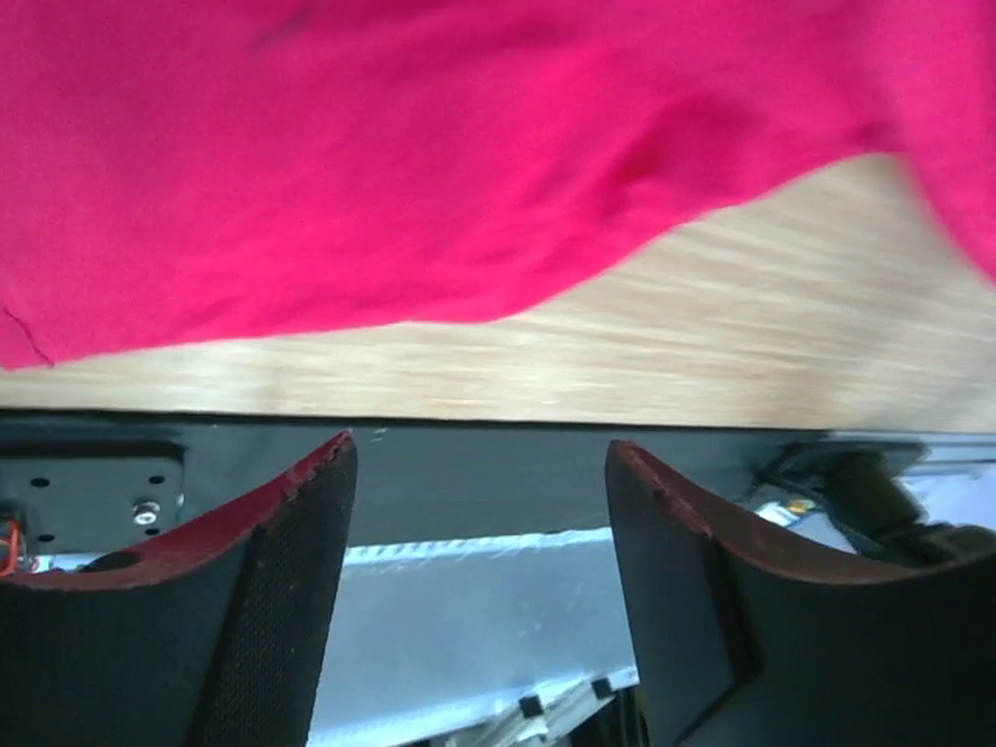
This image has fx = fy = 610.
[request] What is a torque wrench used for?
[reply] It is used to tighten bolts or nuts to a specific torque.
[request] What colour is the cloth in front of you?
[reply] Bright pinkish-red.
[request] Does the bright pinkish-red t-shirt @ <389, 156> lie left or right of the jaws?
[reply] left
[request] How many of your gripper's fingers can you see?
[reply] Two gripper fingers are visible.
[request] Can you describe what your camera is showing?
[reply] My two dark gripper fingers are near the edge of a light wood-grain surface with a piece of bright pinkish-red fabric lying on it, and some metal parts are visible below.
